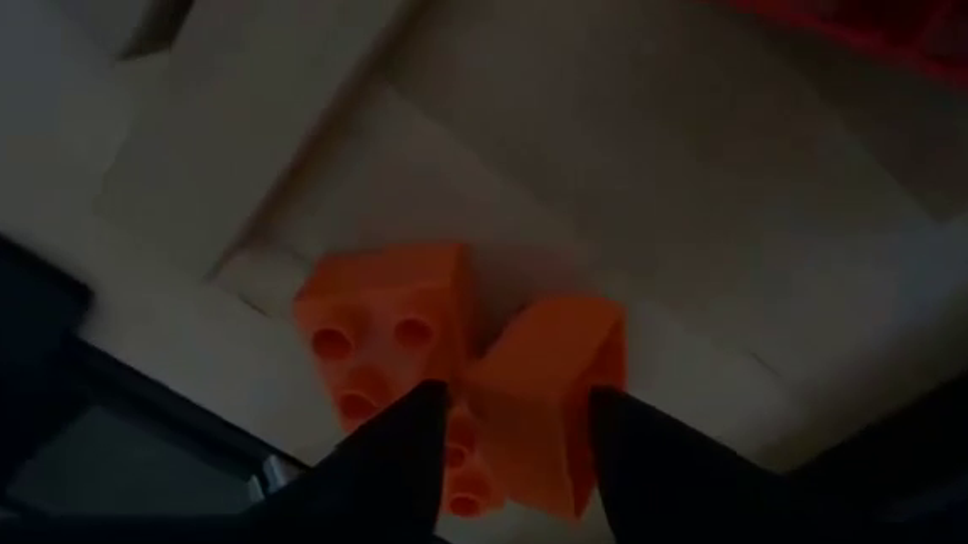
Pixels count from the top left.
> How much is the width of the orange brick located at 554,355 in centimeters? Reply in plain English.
I'd estimate 2.3 cm.
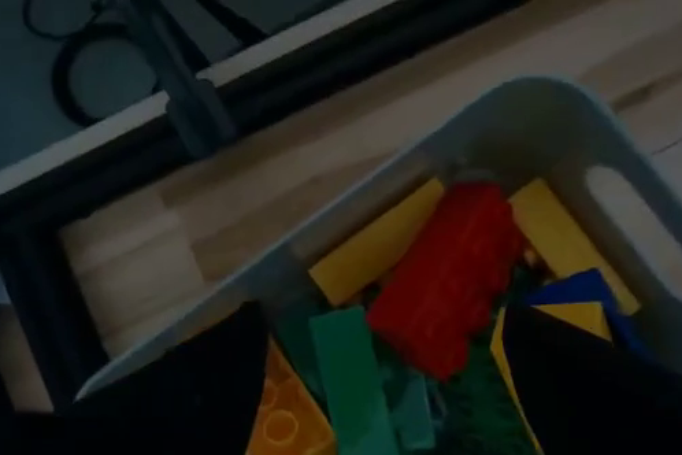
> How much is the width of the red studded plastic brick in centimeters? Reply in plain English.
I'd estimate 3.3 cm.
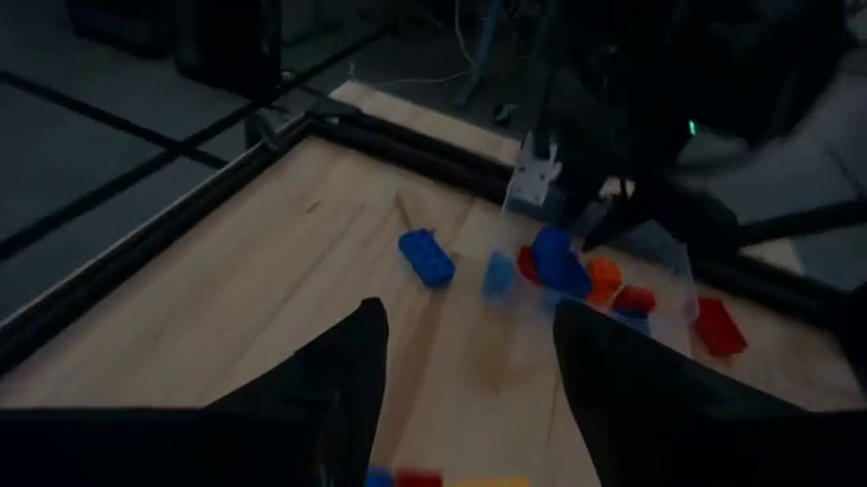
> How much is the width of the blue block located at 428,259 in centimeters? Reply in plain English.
I'd estimate 3.7 cm.
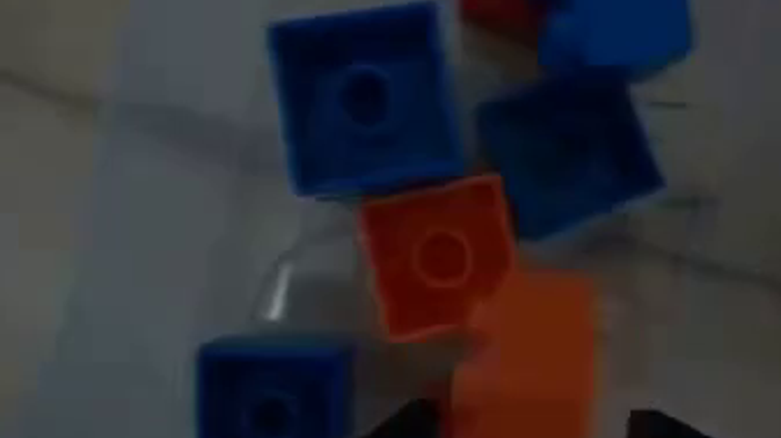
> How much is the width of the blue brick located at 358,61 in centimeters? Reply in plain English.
I'd estimate 3.1 cm.
